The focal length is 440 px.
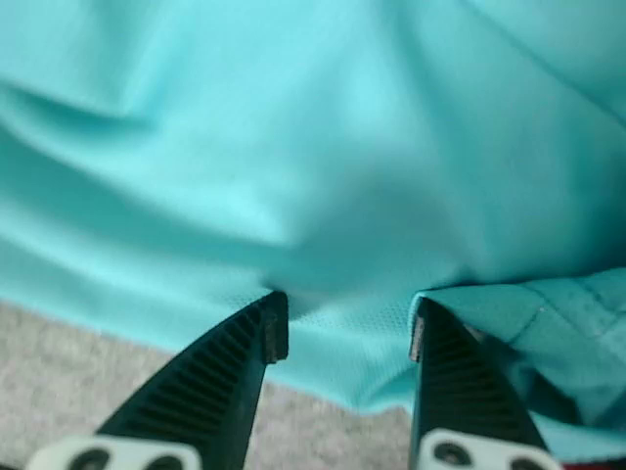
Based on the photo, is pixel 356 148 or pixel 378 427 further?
pixel 378 427

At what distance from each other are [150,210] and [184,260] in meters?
0.02

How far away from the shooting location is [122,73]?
101mm

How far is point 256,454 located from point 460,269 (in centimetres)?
14.5

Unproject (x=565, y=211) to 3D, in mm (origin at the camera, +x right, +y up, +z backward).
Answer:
(61, 6, -111)

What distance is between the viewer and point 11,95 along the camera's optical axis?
0.10 meters

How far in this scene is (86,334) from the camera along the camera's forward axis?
6.32 inches

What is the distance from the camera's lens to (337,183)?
4.34 inches

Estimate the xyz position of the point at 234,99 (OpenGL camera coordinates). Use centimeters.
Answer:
(-2.0, 3.1, -10.1)

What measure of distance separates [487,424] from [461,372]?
0.047ft

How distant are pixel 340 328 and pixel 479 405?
5.7 cm

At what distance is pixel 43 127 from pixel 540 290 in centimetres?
13.4

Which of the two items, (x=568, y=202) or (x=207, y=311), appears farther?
(x=207, y=311)

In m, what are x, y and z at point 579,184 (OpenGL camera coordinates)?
(0.062, 0.012, -0.107)

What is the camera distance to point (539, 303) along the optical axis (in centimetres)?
11.7

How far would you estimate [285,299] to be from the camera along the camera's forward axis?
129 mm

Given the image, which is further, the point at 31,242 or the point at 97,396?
the point at 97,396

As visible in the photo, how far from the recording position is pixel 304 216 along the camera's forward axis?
11.5cm

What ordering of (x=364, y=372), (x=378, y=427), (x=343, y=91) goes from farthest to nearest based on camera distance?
1. (x=378, y=427)
2. (x=364, y=372)
3. (x=343, y=91)

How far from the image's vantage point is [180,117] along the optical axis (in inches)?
4.15

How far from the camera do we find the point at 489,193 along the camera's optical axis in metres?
0.11

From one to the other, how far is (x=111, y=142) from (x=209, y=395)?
66 millimetres

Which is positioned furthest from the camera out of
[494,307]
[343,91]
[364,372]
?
[364,372]
